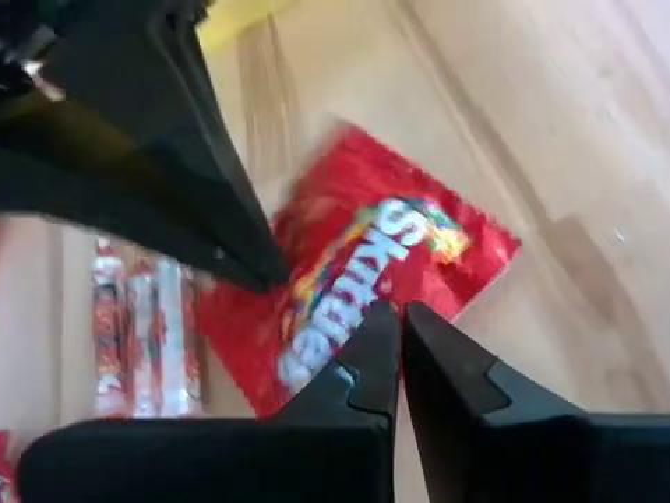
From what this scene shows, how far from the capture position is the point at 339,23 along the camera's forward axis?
19.5cm

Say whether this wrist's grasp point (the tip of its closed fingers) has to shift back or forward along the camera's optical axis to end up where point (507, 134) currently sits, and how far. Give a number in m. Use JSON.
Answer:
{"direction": "forward", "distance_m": 0.035}

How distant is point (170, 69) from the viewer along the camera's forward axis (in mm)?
91

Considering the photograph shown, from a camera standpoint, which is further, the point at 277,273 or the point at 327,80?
the point at 327,80

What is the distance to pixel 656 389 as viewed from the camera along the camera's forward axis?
0.103m

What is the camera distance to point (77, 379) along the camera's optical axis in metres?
0.184

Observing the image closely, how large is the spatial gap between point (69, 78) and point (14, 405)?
0.165m

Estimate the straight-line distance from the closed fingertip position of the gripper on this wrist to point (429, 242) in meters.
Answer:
0.022

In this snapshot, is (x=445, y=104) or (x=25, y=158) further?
(x=445, y=104)

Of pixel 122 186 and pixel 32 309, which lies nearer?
pixel 122 186

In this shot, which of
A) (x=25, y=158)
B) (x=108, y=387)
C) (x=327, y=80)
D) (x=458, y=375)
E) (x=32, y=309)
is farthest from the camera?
(x=32, y=309)

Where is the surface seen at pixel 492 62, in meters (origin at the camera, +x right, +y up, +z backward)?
(0.055, 0.066, -0.155)

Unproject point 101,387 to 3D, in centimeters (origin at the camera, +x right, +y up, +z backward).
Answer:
(-8.1, -4.7, -16.3)

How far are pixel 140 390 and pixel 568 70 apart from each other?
0.579 ft

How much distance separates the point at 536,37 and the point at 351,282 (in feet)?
0.363

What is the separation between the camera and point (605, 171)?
0.126m

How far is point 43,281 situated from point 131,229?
0.136 meters

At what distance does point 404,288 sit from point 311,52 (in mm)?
130

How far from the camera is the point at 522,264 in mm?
127

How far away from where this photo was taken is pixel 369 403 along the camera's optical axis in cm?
6.2

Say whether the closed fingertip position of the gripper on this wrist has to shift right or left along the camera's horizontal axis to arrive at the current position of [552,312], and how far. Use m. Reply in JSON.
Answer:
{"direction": "right", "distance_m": 0.041}

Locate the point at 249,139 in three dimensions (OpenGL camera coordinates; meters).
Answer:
(-0.035, 0.047, -0.193)

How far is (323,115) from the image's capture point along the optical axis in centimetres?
18.0

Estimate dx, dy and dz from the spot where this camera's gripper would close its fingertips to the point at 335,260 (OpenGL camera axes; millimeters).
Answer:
(-18, 16, -12)

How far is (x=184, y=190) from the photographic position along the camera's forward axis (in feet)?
0.357

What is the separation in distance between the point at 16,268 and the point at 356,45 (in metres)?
0.192

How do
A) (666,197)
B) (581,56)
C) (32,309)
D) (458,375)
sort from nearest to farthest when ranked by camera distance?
(458,375) → (666,197) → (581,56) → (32,309)
